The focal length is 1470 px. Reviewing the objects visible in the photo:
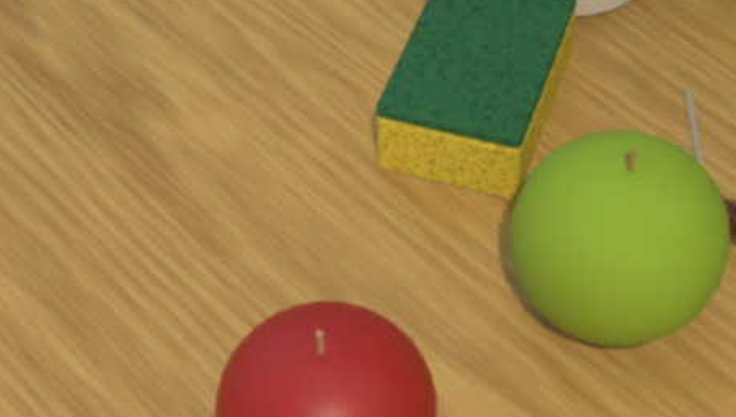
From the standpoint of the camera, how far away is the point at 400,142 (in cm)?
62.1

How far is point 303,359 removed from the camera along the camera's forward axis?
1.597 ft

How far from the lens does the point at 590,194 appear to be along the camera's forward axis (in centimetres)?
52.7

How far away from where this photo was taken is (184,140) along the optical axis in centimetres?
65.4

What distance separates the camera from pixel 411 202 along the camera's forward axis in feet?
2.055

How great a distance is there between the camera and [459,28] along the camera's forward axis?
64.1 cm

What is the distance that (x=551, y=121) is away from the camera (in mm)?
655
